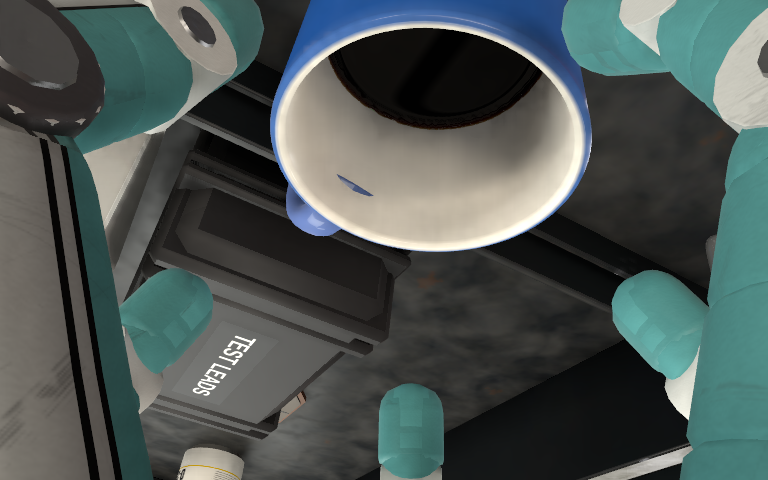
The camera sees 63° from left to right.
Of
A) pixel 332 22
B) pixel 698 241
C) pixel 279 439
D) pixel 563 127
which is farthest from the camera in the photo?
pixel 279 439

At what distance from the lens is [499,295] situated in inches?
18.47

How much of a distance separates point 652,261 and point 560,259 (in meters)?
0.06

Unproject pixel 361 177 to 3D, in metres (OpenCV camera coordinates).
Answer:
(-0.007, -0.019, 0.195)

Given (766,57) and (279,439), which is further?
(279,439)

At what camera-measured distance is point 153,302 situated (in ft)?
0.47

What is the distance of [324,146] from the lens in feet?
0.61

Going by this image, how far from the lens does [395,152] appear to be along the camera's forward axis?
20.8 cm

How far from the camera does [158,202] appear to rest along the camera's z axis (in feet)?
1.40

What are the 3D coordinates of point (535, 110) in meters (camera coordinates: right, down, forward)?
(0.047, -0.040, 0.193)

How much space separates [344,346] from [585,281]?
4.77 inches

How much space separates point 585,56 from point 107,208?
202mm

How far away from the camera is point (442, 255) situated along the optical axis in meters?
0.44

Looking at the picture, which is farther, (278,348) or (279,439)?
(279,439)

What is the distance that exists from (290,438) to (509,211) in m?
0.62

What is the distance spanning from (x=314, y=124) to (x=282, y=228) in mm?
115

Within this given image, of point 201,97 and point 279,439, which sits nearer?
point 201,97

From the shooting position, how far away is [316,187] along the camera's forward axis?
0.18 metres

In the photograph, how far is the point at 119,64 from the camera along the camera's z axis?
71 mm

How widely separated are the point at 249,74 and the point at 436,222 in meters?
0.11

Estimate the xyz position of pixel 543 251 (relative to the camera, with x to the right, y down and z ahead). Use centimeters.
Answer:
(7.6, 0.5, 29.8)

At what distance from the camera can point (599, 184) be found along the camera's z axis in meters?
0.29

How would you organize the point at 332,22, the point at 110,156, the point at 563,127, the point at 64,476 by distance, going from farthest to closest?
the point at 110,156, the point at 563,127, the point at 332,22, the point at 64,476
